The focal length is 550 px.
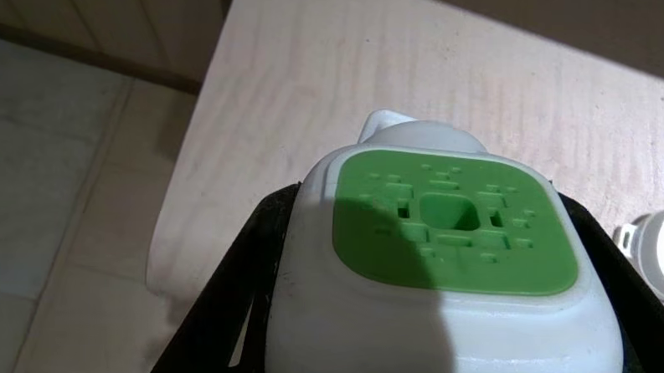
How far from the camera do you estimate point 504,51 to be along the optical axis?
1.127 feet

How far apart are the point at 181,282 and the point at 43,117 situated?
949 millimetres

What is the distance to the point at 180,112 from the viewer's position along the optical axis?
112.3 cm

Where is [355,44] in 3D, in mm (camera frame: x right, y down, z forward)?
(14, -84, 332)

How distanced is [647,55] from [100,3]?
0.830 meters

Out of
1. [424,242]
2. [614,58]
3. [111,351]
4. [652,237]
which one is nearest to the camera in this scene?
[424,242]

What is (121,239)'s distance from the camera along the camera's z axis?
105.1 centimetres

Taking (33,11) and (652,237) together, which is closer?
(652,237)

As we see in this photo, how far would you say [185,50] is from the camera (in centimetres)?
99.8

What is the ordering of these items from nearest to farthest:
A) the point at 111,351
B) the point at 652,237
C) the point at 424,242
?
the point at 424,242, the point at 652,237, the point at 111,351

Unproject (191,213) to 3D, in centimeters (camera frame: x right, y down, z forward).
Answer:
(-7.4, 1.5, 29.5)

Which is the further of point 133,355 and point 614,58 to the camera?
point 133,355

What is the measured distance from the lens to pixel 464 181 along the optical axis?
0.286 ft

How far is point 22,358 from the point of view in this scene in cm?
98.8

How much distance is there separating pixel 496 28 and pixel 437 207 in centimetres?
29.7

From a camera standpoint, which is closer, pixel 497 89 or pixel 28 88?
pixel 497 89

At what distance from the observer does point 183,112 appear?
1.125 meters

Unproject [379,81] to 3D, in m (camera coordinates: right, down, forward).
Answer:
(0.029, -0.062, 0.327)

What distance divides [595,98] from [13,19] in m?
1.076

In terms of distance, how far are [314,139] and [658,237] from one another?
0.201 m

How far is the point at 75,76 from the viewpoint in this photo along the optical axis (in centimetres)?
112.7

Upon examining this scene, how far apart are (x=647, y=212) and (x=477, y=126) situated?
0.120m

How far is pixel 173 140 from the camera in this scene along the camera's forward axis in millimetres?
1106
